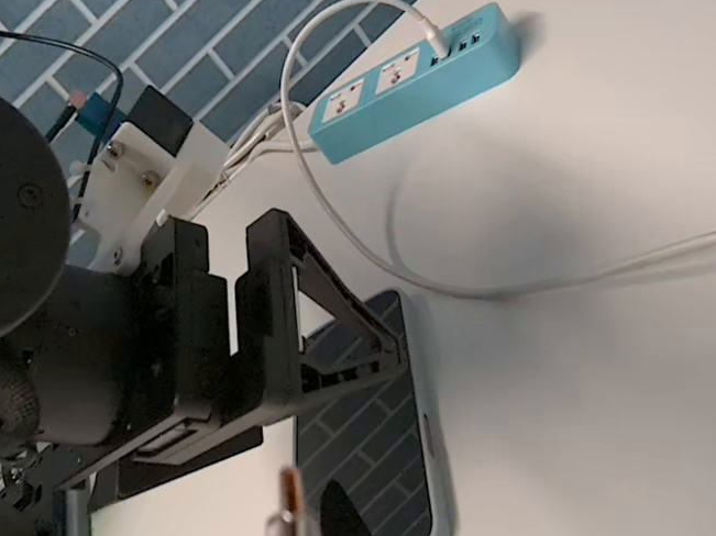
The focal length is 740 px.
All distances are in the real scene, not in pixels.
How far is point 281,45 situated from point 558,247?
41.9 cm

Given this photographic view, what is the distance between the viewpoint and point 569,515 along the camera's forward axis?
28.4cm

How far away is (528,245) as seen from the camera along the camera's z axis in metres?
0.382

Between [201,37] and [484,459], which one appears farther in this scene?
[201,37]

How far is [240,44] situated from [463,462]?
1.569 feet

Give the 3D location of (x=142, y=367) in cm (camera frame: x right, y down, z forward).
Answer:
(-6.9, 2.9, 23.1)

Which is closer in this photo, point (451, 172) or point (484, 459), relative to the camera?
point (484, 459)

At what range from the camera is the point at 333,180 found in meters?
0.548

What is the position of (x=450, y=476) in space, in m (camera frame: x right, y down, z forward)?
(0.036, 0.079, 0.324)

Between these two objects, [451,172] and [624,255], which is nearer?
[624,255]

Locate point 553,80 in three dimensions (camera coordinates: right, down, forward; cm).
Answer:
(11.6, -10.8, 46.1)

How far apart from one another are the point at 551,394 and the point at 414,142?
9.33 inches

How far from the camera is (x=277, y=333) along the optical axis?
8.68 inches

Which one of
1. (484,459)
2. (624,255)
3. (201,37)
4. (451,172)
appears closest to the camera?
(484,459)

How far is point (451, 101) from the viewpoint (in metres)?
0.509

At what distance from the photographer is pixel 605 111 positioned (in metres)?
0.413

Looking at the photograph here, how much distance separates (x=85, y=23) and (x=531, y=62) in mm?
384

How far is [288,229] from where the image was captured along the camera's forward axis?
23.6cm

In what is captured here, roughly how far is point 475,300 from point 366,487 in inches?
4.08

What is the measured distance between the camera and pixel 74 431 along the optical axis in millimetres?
228

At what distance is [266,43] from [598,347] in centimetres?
47.7

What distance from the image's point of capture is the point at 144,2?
2.084ft

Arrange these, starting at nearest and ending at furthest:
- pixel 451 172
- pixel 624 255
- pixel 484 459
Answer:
pixel 484 459, pixel 624 255, pixel 451 172
